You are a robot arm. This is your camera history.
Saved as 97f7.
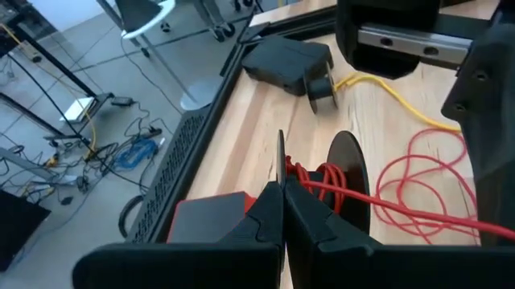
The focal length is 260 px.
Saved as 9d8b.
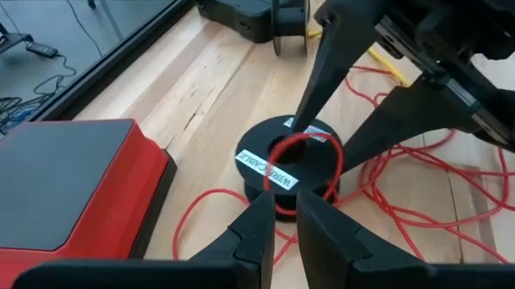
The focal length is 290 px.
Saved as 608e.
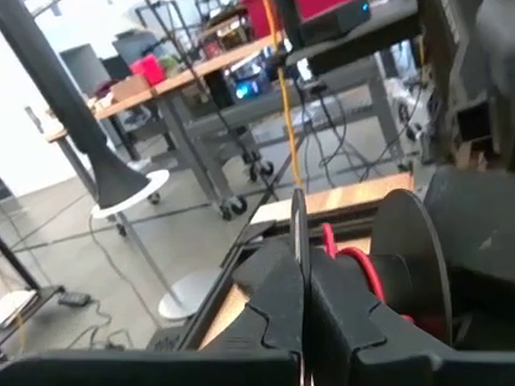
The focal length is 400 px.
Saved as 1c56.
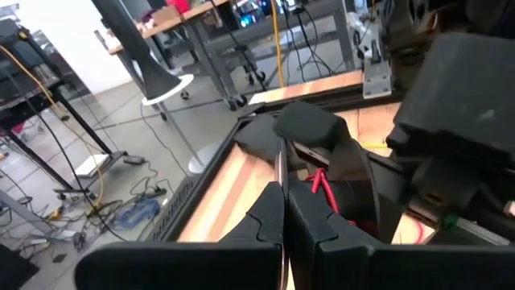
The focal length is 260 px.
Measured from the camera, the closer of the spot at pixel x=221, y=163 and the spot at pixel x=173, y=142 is the spot at pixel x=221, y=163.
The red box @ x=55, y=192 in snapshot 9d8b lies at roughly 15.9 cm from the camera.
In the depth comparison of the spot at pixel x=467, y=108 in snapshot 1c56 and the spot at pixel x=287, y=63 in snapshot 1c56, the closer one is the spot at pixel x=467, y=108 in snapshot 1c56.
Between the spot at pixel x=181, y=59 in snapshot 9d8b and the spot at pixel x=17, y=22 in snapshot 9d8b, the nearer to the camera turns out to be the spot at pixel x=181, y=59 in snapshot 9d8b.
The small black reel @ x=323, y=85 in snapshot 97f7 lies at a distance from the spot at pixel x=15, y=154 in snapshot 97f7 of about 251.2 cm.
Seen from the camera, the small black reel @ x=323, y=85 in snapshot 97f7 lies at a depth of 35.9 cm.
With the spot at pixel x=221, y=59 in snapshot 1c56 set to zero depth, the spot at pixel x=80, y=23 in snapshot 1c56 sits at 243.9 cm.
